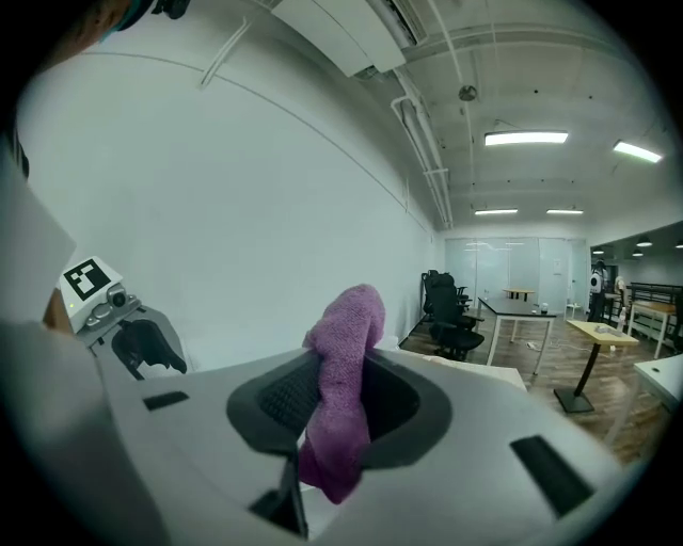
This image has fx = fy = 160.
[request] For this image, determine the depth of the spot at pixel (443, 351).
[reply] roughly 1892 millimetres
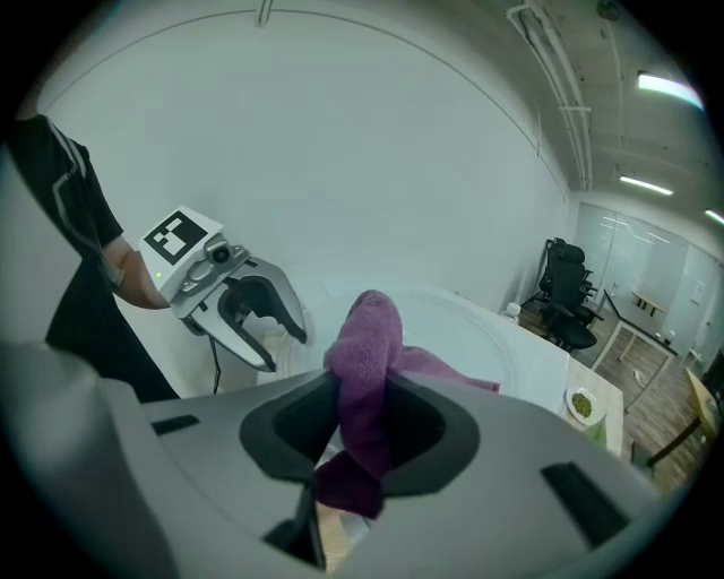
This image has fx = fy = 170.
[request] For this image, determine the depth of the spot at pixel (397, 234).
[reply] roughly 781 millimetres
